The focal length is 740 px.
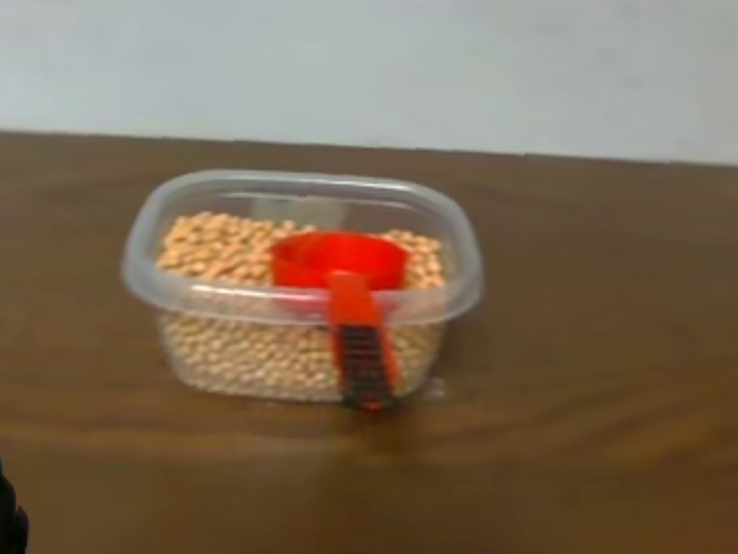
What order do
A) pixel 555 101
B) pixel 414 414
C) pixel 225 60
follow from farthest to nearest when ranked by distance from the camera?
pixel 555 101 → pixel 225 60 → pixel 414 414

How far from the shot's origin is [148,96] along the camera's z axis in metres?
0.586

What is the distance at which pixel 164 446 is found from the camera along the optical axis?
1.070ft

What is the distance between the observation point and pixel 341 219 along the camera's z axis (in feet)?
1.309

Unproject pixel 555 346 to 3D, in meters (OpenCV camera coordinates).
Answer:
(0.103, 0.038, 0.407)

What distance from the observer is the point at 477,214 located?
0.536 metres

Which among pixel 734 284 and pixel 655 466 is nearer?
pixel 655 466

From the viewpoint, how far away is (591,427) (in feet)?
1.161

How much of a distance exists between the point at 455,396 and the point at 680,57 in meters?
0.410

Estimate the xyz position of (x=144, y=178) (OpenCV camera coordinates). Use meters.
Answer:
(-0.166, -0.073, 0.546)

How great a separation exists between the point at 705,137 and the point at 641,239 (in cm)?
19.7

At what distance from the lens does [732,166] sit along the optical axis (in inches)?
25.77

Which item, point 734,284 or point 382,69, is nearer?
point 734,284

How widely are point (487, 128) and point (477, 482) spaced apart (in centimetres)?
38.1

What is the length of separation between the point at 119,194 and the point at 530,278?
0.291 meters

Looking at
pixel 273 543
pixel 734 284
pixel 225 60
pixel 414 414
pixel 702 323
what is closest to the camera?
pixel 273 543

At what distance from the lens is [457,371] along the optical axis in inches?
15.13

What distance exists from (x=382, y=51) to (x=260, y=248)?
274 millimetres

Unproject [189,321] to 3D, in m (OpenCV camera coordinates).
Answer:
(-0.077, 0.019, 0.319)

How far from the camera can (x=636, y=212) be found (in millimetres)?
558

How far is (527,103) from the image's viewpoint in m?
0.621

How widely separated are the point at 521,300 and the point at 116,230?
0.262 meters

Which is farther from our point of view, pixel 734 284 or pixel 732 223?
pixel 732 223
